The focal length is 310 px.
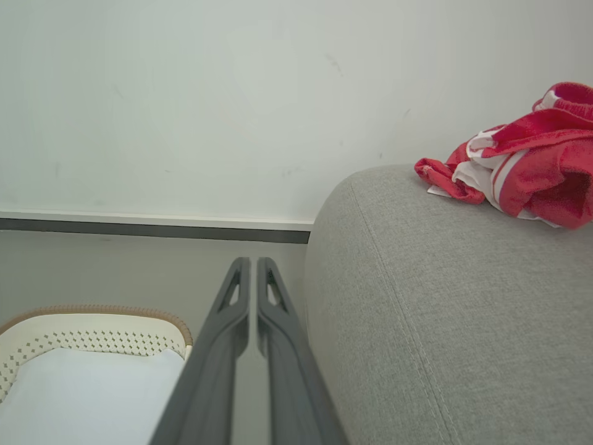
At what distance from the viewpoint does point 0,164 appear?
0.65 m

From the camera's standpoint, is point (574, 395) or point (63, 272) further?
point (63, 272)

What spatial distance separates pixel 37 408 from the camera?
36.2 centimetres

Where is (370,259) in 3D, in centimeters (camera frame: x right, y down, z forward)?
(7.4, 3.8, 31.3)

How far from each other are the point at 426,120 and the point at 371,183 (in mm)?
333

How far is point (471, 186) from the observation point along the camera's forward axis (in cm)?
33.7

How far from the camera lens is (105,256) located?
71.5cm

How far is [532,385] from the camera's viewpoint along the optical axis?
0.19 metres

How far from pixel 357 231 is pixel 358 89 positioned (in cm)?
37.8

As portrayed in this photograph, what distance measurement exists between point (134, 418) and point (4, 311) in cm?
44.1

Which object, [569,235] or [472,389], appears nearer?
[472,389]

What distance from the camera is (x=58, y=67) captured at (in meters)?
0.56

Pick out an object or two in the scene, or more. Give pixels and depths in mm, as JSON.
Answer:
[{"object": "basket", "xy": [47, 324], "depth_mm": 407}, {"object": "seat", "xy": [450, 308], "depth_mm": 240}, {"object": "clothing", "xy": [549, 167], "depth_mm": 266}]

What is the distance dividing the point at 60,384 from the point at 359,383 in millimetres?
454

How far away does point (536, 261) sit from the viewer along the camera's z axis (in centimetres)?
26.3

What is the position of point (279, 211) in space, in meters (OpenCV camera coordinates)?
(-0.045, -0.028, 0.767)

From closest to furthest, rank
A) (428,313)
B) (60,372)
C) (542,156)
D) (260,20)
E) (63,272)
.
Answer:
1. (428,313)
2. (542,156)
3. (60,372)
4. (260,20)
5. (63,272)

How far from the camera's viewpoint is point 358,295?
0.30 m
